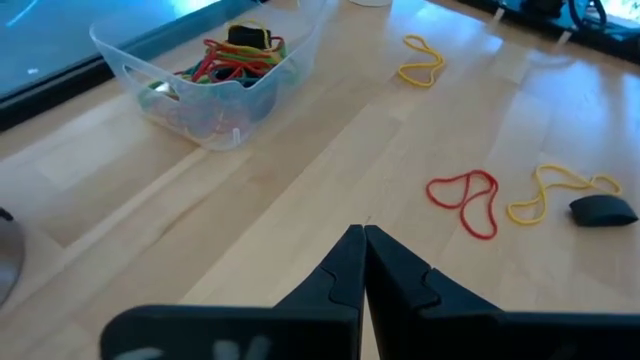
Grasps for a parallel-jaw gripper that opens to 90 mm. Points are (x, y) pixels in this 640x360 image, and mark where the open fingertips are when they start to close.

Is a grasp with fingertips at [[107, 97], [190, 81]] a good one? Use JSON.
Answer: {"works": true}

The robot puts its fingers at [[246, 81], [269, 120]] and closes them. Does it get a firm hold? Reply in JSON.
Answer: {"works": true}

